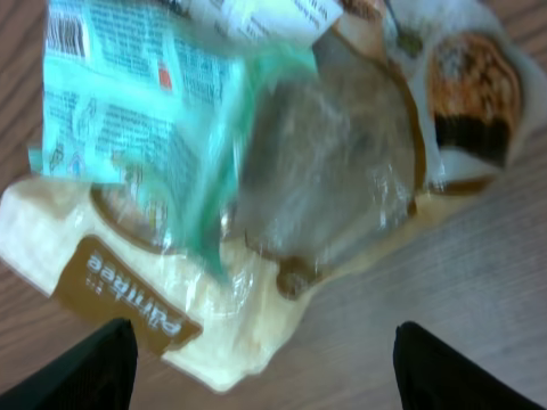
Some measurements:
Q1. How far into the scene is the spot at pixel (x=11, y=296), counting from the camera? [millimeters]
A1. 245 mm

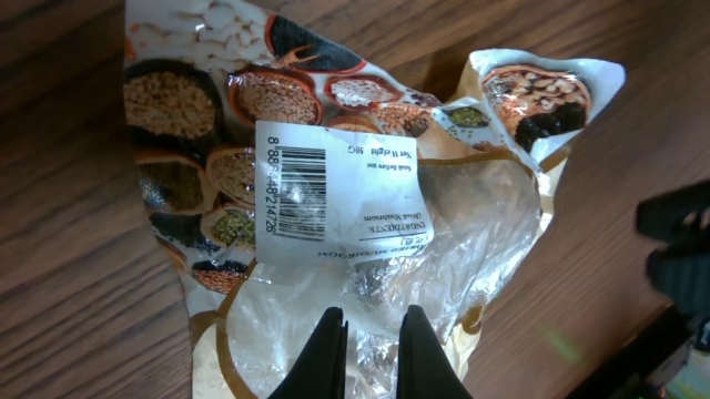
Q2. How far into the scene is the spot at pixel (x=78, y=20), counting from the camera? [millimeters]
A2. 82 mm

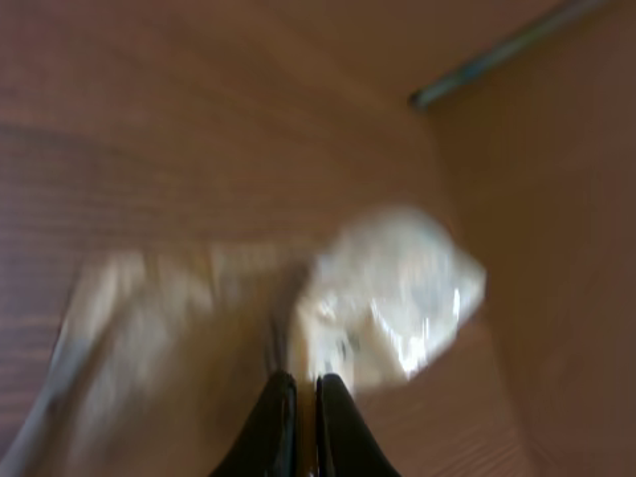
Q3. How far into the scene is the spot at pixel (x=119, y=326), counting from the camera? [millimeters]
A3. 256 mm

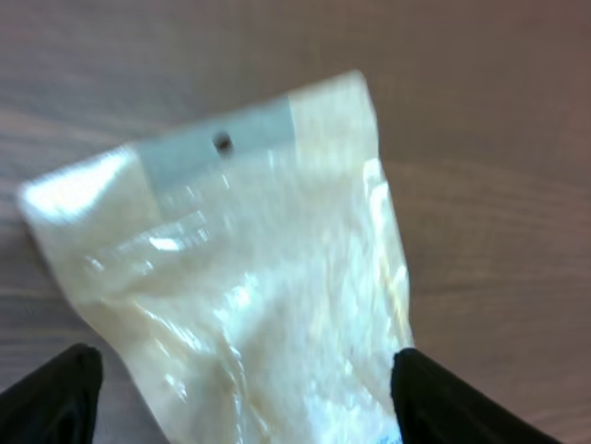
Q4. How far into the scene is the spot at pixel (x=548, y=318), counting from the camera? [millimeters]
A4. 306 mm

